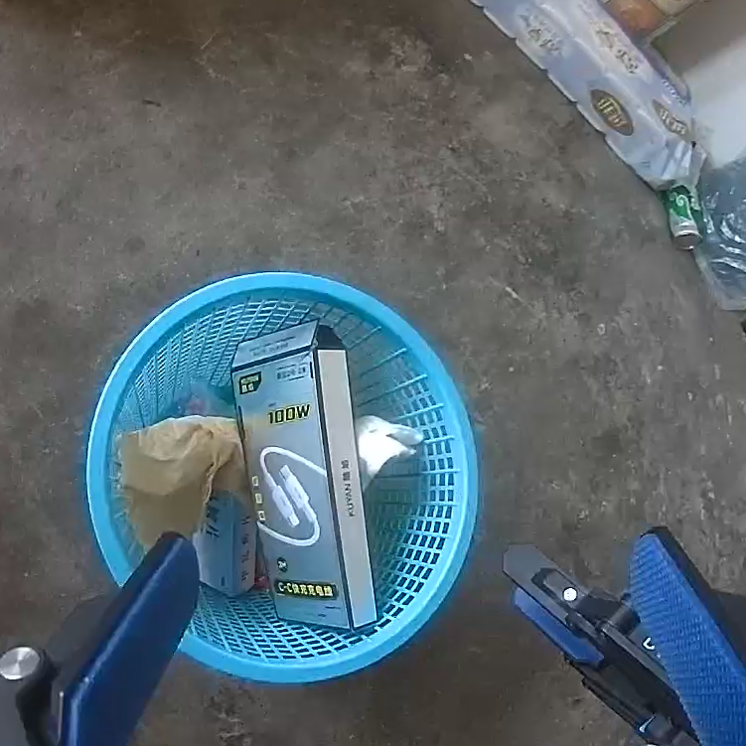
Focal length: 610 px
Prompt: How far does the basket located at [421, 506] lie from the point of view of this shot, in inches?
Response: 17.1 in

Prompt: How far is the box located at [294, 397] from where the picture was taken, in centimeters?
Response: 39.2 cm

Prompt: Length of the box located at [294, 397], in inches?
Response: 7.8 in

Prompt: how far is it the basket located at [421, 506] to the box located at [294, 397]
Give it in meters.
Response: 0.122 m

